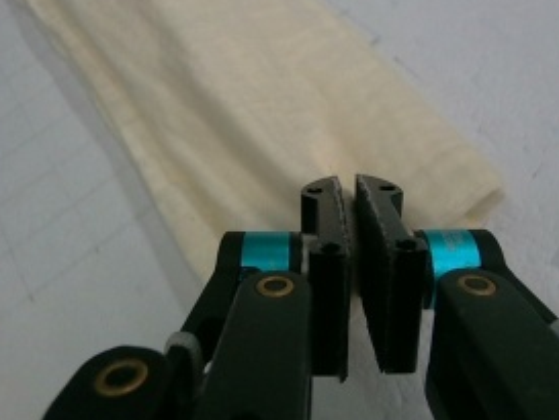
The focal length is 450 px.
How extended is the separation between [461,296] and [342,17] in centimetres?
13.0

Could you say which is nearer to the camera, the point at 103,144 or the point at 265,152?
the point at 265,152

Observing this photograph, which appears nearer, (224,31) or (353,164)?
(353,164)

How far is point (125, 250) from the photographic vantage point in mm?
140

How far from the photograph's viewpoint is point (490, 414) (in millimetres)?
53

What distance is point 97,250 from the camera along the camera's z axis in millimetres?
142

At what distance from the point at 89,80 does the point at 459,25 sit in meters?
0.141

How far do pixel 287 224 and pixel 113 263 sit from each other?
59mm

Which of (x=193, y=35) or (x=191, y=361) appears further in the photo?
(x=193, y=35)

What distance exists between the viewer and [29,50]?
0.635ft

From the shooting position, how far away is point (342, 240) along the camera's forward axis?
79 millimetres

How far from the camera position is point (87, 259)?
0.142 m

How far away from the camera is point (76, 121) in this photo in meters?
0.169

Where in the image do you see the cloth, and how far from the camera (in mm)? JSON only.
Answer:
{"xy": [226, 87], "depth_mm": 150}

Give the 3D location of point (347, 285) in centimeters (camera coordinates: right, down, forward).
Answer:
(1.2, 1.3, 7.7)

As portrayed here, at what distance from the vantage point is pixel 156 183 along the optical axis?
5.85 inches

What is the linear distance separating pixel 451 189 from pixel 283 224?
1.69 inches

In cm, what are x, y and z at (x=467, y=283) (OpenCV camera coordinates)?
(3.0, 1.2, 6.8)
